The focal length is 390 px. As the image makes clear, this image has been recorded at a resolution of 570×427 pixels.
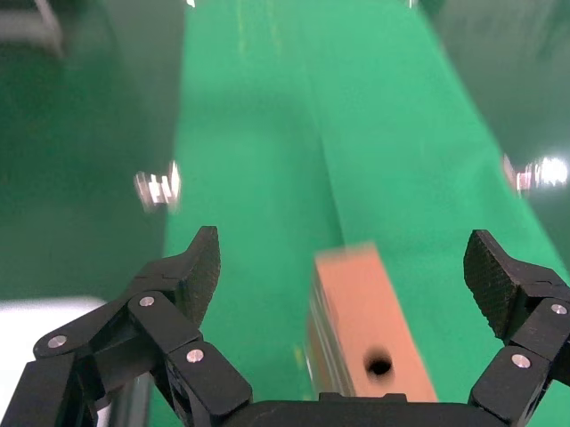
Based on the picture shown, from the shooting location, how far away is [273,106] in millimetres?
777

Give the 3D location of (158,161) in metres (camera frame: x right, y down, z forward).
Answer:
(-0.226, -0.093, 0.721)

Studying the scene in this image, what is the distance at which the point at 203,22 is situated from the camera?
968mm

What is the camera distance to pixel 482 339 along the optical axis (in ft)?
1.595

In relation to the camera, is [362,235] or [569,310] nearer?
[569,310]

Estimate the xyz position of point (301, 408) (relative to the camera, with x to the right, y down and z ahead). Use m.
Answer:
(0.003, 0.035, 0.069)

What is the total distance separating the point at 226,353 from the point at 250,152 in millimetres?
356

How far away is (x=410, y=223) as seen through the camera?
597 millimetres

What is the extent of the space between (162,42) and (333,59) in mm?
404

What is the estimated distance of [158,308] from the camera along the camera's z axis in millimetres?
101

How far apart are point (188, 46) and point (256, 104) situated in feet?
0.878

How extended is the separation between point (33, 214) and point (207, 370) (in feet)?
2.366

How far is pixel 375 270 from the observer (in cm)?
31.1

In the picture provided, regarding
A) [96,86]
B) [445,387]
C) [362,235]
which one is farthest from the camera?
[96,86]

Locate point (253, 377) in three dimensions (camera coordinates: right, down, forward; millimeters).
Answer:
(-38, 205, 486)

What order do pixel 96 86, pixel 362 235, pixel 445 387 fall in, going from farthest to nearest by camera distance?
pixel 96 86, pixel 362 235, pixel 445 387

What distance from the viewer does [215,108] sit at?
31.02 inches

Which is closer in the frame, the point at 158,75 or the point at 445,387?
the point at 445,387

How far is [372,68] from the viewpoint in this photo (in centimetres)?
82.7

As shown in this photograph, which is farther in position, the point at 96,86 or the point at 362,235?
the point at 96,86

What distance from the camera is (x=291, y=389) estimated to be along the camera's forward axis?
474 mm

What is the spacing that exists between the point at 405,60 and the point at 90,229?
27.85 inches

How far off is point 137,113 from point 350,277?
64.7cm
